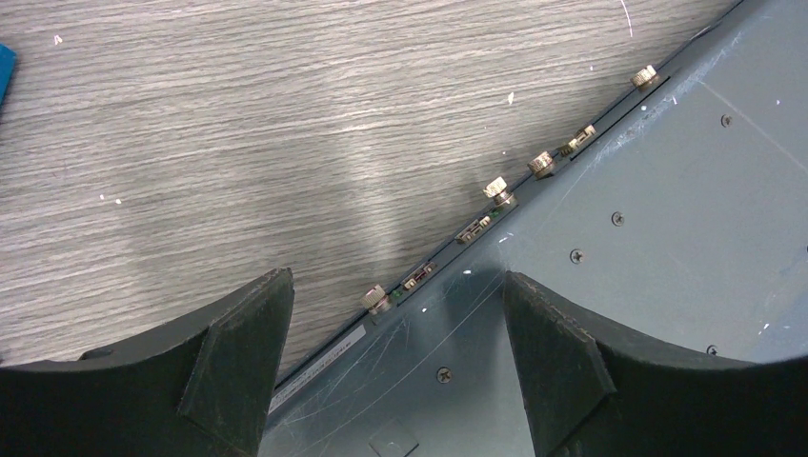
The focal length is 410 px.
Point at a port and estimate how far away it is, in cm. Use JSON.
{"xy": [422, 271], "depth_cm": 16.7}
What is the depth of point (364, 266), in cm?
18.8
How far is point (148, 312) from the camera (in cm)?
17.2
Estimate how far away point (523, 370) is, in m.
0.125
